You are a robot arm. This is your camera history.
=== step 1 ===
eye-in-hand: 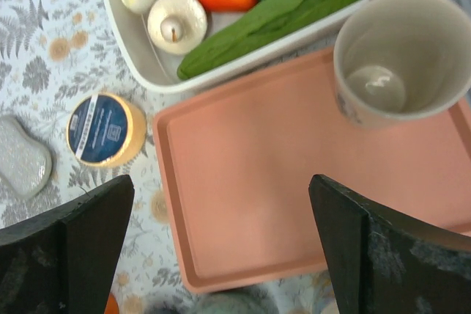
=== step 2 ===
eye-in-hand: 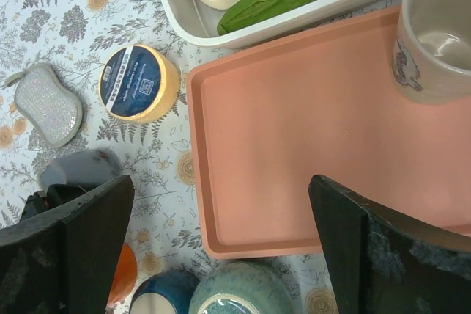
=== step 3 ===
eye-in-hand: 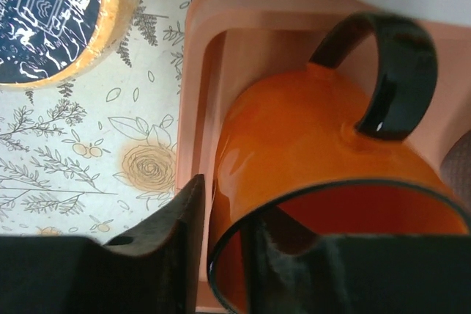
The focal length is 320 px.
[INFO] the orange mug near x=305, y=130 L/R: Right
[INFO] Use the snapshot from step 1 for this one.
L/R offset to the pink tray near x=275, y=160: Right 0.064 metres
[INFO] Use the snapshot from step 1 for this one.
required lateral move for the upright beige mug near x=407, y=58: Right
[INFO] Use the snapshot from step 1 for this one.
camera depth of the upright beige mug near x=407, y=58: 0.299 metres
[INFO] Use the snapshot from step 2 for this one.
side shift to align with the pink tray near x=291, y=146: Right 0.077 metres
